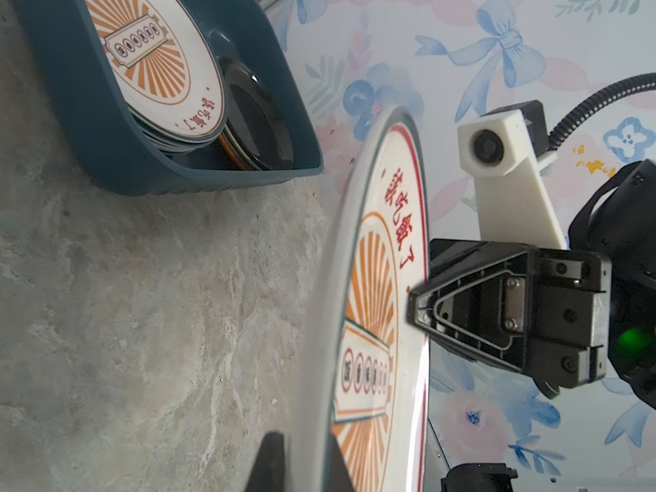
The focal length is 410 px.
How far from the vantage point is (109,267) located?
278 millimetres

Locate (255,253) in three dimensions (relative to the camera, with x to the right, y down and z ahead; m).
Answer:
(-0.082, 0.007, 0.457)

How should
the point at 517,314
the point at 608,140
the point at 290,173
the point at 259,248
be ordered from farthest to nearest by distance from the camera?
1. the point at 608,140
2. the point at 259,248
3. the point at 290,173
4. the point at 517,314

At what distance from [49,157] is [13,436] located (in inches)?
6.27

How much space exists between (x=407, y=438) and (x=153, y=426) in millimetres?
170

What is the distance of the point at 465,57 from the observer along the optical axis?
0.689 meters

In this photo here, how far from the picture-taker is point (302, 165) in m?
0.555

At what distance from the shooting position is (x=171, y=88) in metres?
0.351

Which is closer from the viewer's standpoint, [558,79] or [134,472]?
[134,472]

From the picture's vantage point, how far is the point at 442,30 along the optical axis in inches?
27.24

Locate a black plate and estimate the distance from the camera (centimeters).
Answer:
[259, 122], 50.5 centimeters

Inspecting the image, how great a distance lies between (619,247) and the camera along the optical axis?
0.872 feet

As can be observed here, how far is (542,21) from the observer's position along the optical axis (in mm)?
649

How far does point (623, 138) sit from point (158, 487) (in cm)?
73.8

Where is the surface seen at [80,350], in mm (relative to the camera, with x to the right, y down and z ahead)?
(-149, 58, 242)

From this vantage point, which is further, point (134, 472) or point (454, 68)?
point (454, 68)

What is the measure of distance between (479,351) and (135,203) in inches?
10.42

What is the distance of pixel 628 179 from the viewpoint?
0.266m
